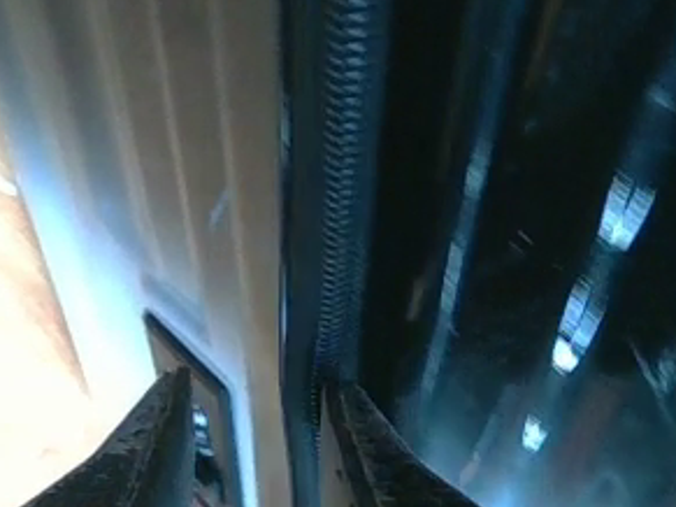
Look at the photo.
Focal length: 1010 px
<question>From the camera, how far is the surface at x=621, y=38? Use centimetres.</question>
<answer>10</answer>
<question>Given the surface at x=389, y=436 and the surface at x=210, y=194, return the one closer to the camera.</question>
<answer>surface at x=389, y=436</answer>
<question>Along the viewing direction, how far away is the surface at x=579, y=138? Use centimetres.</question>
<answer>11</answer>
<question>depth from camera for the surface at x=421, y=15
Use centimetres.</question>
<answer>11</answer>
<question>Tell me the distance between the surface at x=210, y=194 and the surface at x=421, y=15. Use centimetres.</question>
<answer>5</answer>
